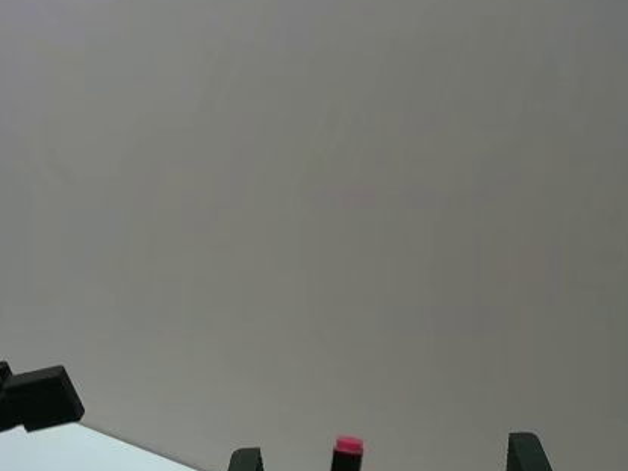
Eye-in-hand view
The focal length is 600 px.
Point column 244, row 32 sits 38.1 centimeters from the camera.
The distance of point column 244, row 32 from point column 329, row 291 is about 17.0 centimeters.
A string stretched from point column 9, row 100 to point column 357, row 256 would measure 34.4 centimeters.
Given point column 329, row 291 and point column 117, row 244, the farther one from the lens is point column 117, row 244.
